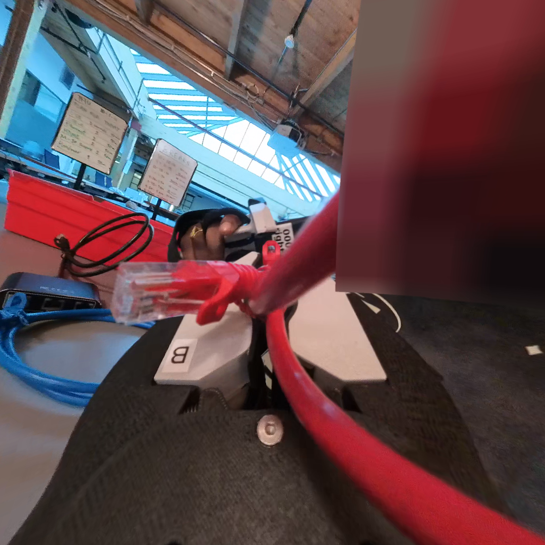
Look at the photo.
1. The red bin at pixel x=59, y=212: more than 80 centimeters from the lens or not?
no
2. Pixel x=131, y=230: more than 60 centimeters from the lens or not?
no
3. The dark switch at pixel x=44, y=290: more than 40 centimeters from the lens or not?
no
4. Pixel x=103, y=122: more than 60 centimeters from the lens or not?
yes
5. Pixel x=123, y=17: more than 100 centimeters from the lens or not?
yes
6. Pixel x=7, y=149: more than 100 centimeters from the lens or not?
yes
